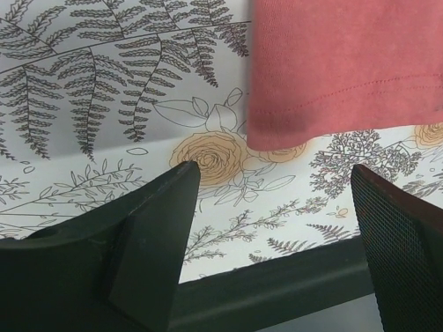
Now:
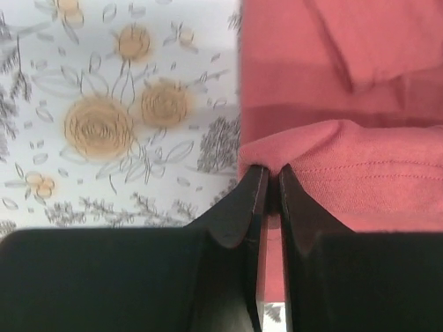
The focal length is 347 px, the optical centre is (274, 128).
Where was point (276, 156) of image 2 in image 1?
moved
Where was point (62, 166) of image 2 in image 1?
out of view
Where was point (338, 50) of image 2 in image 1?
out of view
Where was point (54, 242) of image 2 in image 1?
on the gripper
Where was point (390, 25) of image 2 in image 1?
out of view
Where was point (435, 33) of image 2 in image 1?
out of view
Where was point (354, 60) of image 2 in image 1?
out of view
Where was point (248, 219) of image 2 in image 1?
on the gripper
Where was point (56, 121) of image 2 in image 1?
out of view
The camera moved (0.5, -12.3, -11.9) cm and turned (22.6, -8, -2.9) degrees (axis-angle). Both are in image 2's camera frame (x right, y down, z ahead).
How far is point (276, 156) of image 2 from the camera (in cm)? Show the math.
In image 1: it moved, so can't triangulate
Depth ≈ 14.5 cm
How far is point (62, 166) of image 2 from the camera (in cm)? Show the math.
In image 1: out of view, so can't triangulate
Depth ≈ 20.9 cm
